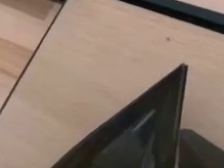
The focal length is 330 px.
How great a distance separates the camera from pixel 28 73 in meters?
0.184

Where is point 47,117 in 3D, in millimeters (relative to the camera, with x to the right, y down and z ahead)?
(-32, 17, 169)

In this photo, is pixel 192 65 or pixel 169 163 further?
pixel 192 65

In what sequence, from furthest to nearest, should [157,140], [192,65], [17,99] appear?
[17,99], [192,65], [157,140]

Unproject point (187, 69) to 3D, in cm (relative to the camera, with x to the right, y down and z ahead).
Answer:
(3.4, -0.7, 14.9)

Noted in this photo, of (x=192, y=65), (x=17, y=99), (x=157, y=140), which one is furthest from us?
(x=17, y=99)

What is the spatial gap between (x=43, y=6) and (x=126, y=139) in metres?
0.187

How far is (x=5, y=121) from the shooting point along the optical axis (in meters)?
0.178

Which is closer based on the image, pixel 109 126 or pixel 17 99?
pixel 109 126

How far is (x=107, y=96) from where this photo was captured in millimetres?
160

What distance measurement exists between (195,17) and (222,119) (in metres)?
0.066

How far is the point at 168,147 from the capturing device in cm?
12.5

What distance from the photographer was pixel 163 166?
0.405 feet

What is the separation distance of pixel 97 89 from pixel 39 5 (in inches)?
4.88

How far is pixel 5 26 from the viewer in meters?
0.264

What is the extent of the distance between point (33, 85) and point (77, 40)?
33mm

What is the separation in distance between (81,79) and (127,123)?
0.161 ft

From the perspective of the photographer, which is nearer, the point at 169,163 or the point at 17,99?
the point at 169,163

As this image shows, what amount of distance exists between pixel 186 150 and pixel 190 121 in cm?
5.3

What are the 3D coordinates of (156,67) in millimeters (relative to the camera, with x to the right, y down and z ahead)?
(21, -8, 156)

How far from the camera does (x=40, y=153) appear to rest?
0.163 meters

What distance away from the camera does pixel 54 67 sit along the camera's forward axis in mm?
178

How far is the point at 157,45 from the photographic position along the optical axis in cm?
15.9
